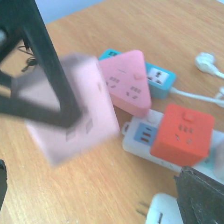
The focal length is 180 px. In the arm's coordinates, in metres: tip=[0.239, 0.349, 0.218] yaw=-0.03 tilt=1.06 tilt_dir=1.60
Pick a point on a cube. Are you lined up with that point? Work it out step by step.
Cube: pixel (84, 111)
Where the gripper would land, going straight down: (105, 214)
Offset right in the image ≈ -0.005 m
Offset up in the image ≈ 0.043 m
Image right, in the arm's axes = (cos(yaw), sin(yaw)) = (cos(-0.03), sin(-0.03)) = (1.000, -0.030)
Image up, in the arm's axes = (-sin(yaw), cos(yaw)) = (0.030, 1.000)
Move = offset right · image right + offset up · image up = -0.005 · (1.000, -0.030) + 0.043 · (0.030, 1.000) = (-0.004, 0.043) m
New position = tip + move = (0.239, 0.349) + (-0.004, 0.043) = (0.235, 0.392) m
Length of the move = √((-0.004)² + 0.043²) = 0.043 m
Lined up (within 0.02 m)? 0.043 ≥ 0.02, so no
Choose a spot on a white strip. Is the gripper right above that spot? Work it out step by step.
White strip: pixel (140, 135)
Where the gripper would land, going straight down: (105, 214)
Offset right in the image ≈ 0.060 m
Offset up in the image ≈ 0.108 m
Image right, in the arm's axes = (cos(yaw), sin(yaw)) = (cos(-0.03), sin(-0.03)) = (1.000, -0.030)
Image up, in the arm's axes = (-sin(yaw), cos(yaw)) = (0.030, 1.000)
Move = offset right · image right + offset up · image up = 0.060 · (1.000, -0.030) + 0.108 · (0.030, 1.000) = (0.063, 0.106) m
New position = tip + move = (0.239, 0.349) + (0.063, 0.106) = (0.302, 0.455) m
Length of the move = √(0.063² + 0.106²) = 0.123 m
Lined up (within 0.02 m)? 0.123 ≥ 0.02, so no
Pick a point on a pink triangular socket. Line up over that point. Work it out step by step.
Pink triangular socket: pixel (129, 81)
Where the gripper would land, going straight down: (105, 214)
Offset right in the image ≈ 0.049 m
Offset up in the image ≈ 0.193 m
Image right, in the arm's axes = (cos(yaw), sin(yaw)) = (cos(-0.03), sin(-0.03)) = (1.000, -0.030)
Image up, in the arm's axes = (-sin(yaw), cos(yaw)) = (0.030, 1.000)
Move = offset right · image right + offset up · image up = 0.049 · (1.000, -0.030) + 0.193 · (0.030, 1.000) = (0.055, 0.192) m
New position = tip + move = (0.239, 0.349) + (0.055, 0.192) = (0.294, 0.541) m
Length of the move = √(0.055² + 0.192²) = 0.200 m
Lined up to begin with (within 0.02 m)? 0.200 ≥ 0.02, so no
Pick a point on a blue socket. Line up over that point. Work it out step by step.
Blue socket: pixel (161, 78)
Where the gripper would land, going straight down: (105, 214)
Offset right in the image ≈ 0.114 m
Offset up in the image ≈ 0.223 m
Image right, in the arm's axes = (cos(yaw), sin(yaw)) = (cos(-0.03), sin(-0.03)) = (1.000, -0.030)
Image up, in the arm's axes = (-sin(yaw), cos(yaw)) = (0.030, 1.000)
Move = offset right · image right + offset up · image up = 0.114 · (1.000, -0.030) + 0.223 · (0.030, 1.000) = (0.121, 0.220) m
New position = tip + move = (0.239, 0.349) + (0.121, 0.220) = (0.360, 0.569) m
Length of the move = √(0.121² + 0.220²) = 0.251 m
Lined up to begin with (within 0.02 m)? 0.251 ≥ 0.02, so no
